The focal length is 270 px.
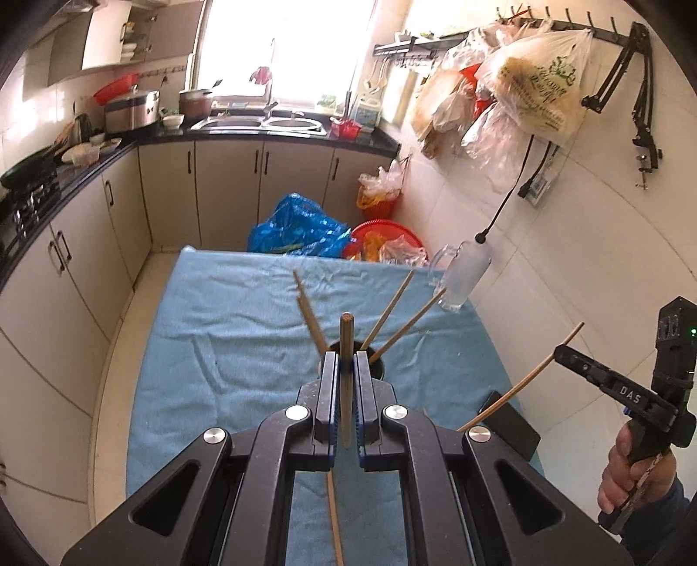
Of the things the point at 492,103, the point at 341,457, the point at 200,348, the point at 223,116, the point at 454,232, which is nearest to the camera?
the point at 341,457

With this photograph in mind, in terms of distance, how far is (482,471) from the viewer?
49 millimetres

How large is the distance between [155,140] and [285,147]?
2.389 feet

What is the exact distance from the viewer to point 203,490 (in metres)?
0.042

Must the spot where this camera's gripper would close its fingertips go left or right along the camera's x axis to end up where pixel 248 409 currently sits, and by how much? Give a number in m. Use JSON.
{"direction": "left", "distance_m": 0.141}

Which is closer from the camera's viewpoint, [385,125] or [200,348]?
[200,348]

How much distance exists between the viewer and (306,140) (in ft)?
3.936

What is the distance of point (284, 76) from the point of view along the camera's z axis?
135.3 centimetres

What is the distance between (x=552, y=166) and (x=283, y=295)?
0.721 metres

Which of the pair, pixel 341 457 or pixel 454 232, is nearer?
pixel 341 457

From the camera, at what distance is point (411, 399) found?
1.379 feet

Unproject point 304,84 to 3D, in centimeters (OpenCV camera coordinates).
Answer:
(-28.7, -141.3, 142.3)

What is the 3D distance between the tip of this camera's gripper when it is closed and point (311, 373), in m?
0.305

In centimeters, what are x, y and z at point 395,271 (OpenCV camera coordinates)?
(12.2, -4.7, 65.9)

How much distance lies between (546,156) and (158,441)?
3.215ft

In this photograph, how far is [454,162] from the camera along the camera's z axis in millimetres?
872

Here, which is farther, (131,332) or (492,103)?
(131,332)

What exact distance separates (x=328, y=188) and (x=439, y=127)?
0.771m

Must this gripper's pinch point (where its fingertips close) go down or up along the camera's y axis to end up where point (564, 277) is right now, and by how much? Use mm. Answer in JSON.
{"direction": "up", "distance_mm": 65}

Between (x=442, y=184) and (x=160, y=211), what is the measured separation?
1.526m

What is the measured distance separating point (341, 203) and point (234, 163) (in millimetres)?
656

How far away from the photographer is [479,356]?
52.3cm

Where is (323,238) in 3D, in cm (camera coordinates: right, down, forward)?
(-7.0, -15.7, 80.2)

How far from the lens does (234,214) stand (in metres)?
1.418

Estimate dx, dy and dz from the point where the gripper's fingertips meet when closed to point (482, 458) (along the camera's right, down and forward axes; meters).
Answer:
(0.036, 0.009, -0.077)

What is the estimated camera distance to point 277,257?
589mm

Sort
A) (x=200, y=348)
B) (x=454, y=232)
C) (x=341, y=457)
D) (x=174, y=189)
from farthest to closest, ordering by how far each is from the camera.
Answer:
1. (x=174, y=189)
2. (x=454, y=232)
3. (x=200, y=348)
4. (x=341, y=457)
